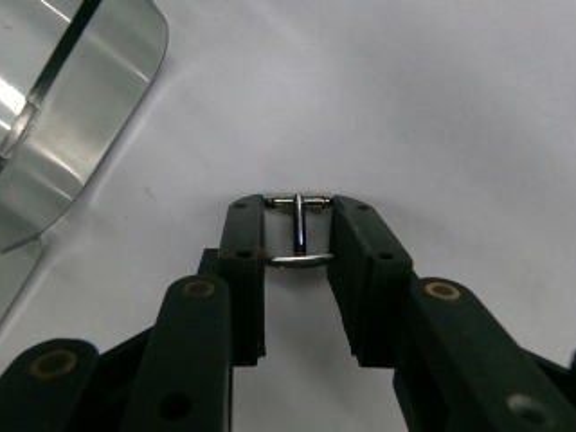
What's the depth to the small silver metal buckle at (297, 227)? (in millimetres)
97

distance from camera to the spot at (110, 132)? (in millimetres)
100

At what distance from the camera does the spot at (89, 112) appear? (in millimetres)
99

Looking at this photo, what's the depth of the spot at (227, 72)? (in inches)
3.9

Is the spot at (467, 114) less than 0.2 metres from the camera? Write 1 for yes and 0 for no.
1

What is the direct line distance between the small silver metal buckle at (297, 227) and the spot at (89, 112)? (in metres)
0.062

